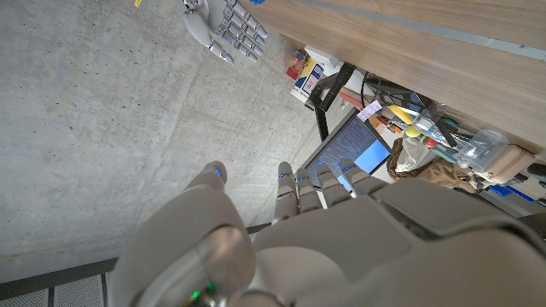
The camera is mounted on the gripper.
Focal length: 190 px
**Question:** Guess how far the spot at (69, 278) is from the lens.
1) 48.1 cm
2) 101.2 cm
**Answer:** 2

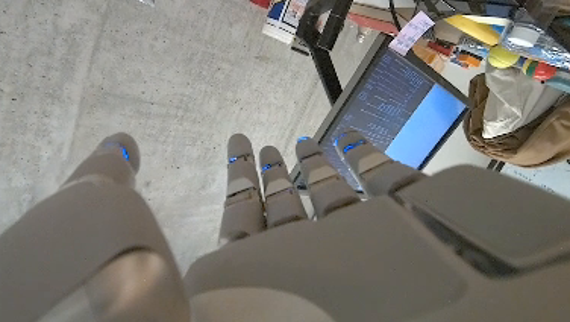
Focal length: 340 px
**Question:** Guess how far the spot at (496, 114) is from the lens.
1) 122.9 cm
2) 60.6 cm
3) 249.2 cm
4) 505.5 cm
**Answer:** 1

